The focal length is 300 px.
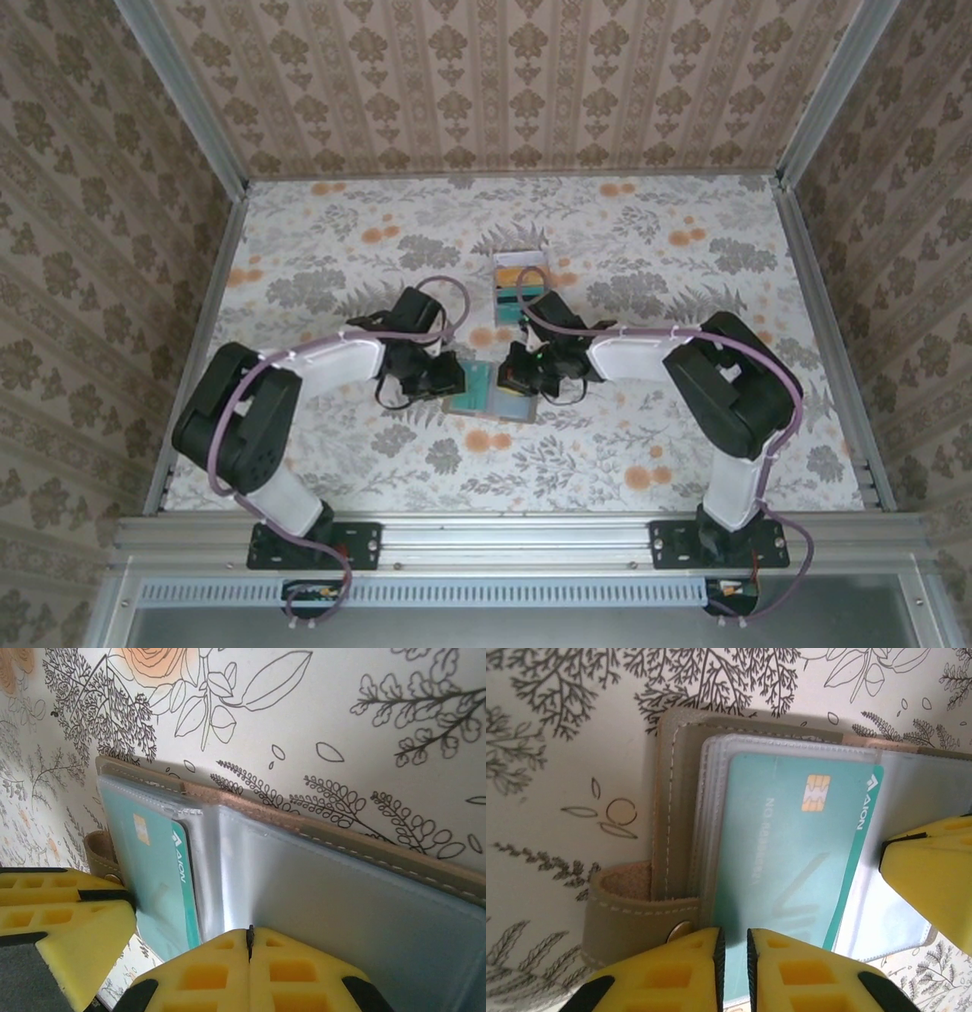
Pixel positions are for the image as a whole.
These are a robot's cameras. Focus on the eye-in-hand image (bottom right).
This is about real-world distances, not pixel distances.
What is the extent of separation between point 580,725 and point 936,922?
4.67 inches

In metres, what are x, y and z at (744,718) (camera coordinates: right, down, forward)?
(0.004, -0.031, 0.084)

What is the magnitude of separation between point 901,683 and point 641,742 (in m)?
0.094

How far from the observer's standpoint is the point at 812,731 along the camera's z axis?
96 millimetres

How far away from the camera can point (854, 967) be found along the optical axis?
6.4cm

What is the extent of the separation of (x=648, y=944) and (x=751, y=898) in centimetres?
3.3

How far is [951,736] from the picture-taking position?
129 mm

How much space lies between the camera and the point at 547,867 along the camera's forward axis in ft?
0.242

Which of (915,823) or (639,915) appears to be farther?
(915,823)

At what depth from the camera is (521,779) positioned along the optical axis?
66 mm

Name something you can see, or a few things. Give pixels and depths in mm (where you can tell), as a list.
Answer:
- clear sleeve (902, 908)
- teal card (790, 854): 94 mm
- table (550, 761): 67 mm
- open card holder (670, 800): 79 mm

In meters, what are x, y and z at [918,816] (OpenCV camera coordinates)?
(0.079, -0.006, 0.125)

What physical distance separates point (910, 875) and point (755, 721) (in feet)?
0.252

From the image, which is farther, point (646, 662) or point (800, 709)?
point (800, 709)

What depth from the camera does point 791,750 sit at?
0.269 ft

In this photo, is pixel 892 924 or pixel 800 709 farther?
pixel 892 924

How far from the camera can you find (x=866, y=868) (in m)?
0.119

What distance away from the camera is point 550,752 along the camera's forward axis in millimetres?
67
